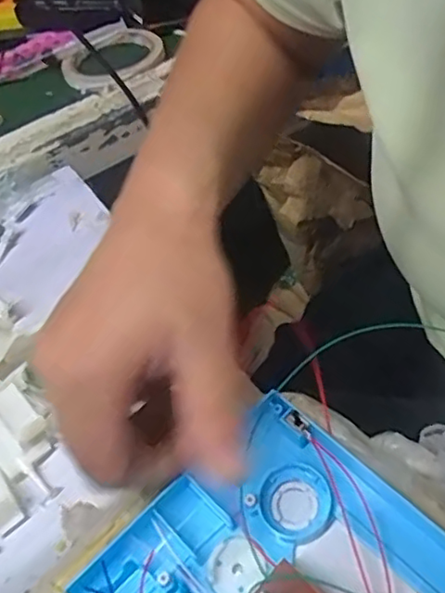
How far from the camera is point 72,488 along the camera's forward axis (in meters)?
0.32

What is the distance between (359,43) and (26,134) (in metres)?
0.33

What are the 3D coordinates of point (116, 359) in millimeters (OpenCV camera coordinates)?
(-39, 23, 225)

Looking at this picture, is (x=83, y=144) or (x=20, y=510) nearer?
(x=20, y=510)

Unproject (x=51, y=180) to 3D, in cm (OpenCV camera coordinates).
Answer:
(-13.4, -9.2, 46.8)

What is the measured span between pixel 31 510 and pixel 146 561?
0.288 feet

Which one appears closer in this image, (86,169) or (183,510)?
(183,510)

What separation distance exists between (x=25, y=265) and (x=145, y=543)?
0.23m

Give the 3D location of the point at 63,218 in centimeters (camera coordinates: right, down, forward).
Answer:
(-11.6, -5.8, 43.8)

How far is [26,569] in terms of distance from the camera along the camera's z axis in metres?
0.30

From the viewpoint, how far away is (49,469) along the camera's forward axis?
32.3 centimetres

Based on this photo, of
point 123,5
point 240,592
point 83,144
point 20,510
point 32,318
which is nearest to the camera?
point 240,592

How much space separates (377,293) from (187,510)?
222mm

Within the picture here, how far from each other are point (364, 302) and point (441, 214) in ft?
0.63

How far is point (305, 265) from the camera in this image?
0.75 meters

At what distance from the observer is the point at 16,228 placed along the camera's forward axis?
1.448 ft

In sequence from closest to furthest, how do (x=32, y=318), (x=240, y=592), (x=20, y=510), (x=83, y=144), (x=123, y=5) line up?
(x=240, y=592)
(x=20, y=510)
(x=32, y=318)
(x=83, y=144)
(x=123, y=5)

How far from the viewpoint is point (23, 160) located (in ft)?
1.54

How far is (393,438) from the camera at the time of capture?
0.908 feet

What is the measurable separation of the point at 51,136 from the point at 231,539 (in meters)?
0.35

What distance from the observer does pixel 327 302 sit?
0.45 metres

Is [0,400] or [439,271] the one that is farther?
[0,400]

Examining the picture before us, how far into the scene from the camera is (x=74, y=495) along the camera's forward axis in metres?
0.32
